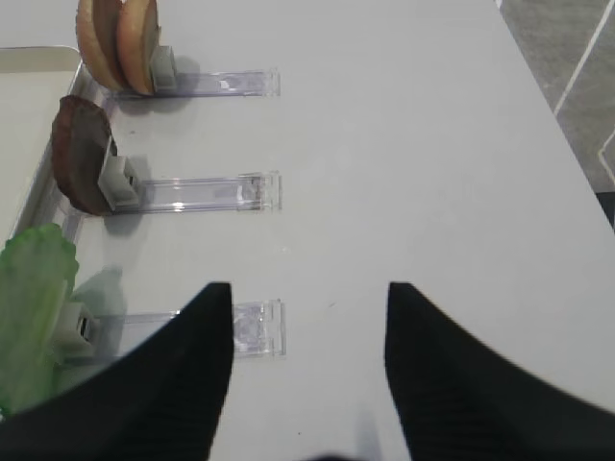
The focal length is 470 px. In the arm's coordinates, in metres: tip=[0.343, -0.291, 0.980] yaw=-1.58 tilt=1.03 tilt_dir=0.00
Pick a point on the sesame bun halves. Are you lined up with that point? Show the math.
Sesame bun halves: pixel (120, 40)
Where the gripper would land if lowered straight down: below the image
Offset right in the image ≈ -0.167 m
Offset up in the image ≈ 0.319 m
Image right, in the arm's axes = (cos(yaw), sin(yaw)) = (cos(-1.58), sin(-1.58)) = (-0.009, -1.000)
Image up, in the arm's axes = (-sin(yaw), cos(yaw)) = (1.000, -0.009)
Move = offset right × image right + offset up × image up = -0.167 × (-0.009, -1.000) + 0.319 × (1.000, -0.009) = (0.321, 0.164) m
Goal = tip + move = (0.343, -0.291) + (0.321, 0.164) = (0.664, -0.127) m
Length of the move = √(0.321² + 0.164²) = 0.360 m
Lined up (within 0.02 m)? 0.360 ≥ 0.02, so no
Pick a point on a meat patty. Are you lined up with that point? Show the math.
Meat patty: pixel (83, 155)
Where the gripper would land if lowered straight down: below the image
Offset right in the image ≈ -0.166 m
Offset up in the image ≈ 0.188 m
Image right, in the arm's axes = (cos(yaw), sin(yaw)) = (cos(-1.58), sin(-1.58)) = (-0.009, -1.000)
Image up, in the arm's axes = (-sin(yaw), cos(yaw)) = (1.000, -0.009)
Move = offset right × image right + offset up × image up = -0.166 × (-0.009, -1.000) + 0.188 × (1.000, -0.009) = (0.189, 0.164) m
Goal = tip + move = (0.343, -0.291) + (0.189, 0.164) = (0.532, -0.127) m
Length of the move = √(0.189² + 0.164²) = 0.250 m
Lined up (within 0.02 m)? 0.250 ≥ 0.02, so no
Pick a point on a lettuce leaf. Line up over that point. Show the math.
Lettuce leaf: pixel (35, 308)
Where the gripper would land if lowered straight down: below the image
Offset right in the image ≈ -0.161 m
Offset up in the image ≈ 0.069 m
Image right, in the arm's axes = (cos(yaw), sin(yaw)) = (cos(-1.58), sin(-1.58)) = (-0.009, -1.000)
Image up, in the arm's axes = (-sin(yaw), cos(yaw)) = (1.000, -0.009)
Move = offset right × image right + offset up × image up = -0.161 × (-0.009, -1.000) + 0.069 × (1.000, -0.009) = (0.070, 0.160) m
Goal = tip + move = (0.343, -0.291) + (0.070, 0.160) = (0.413, -0.131) m
Length of the move = √(0.070² + 0.160²) = 0.175 m
Lined up before the move (within 0.02 m)? 0.175 ≥ 0.02, so no
